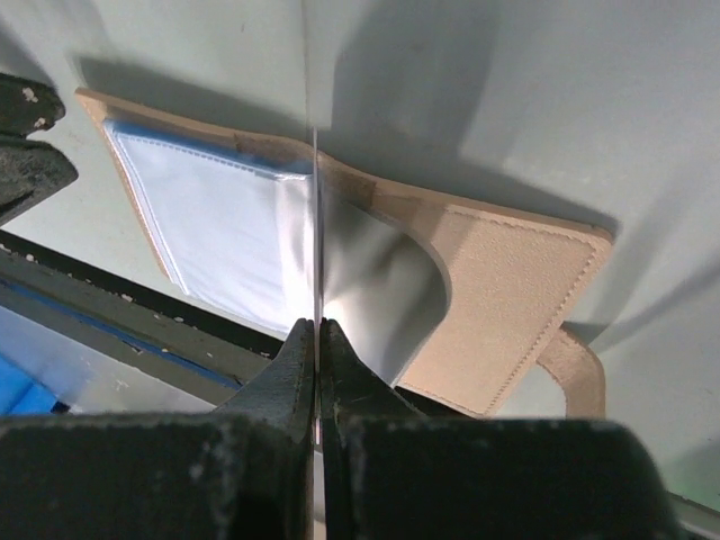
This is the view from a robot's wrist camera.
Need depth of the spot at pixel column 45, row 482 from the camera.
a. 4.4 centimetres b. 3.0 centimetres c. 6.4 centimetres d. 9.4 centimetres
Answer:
b
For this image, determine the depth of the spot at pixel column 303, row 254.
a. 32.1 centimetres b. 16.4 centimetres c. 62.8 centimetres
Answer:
b
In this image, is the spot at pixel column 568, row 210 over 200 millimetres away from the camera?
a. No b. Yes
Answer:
a
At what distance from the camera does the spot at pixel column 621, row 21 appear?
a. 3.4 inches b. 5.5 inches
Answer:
a
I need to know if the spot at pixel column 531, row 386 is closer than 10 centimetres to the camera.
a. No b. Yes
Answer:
a
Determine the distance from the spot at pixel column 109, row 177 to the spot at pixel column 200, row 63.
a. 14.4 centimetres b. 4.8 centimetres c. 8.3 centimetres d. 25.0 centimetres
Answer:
c
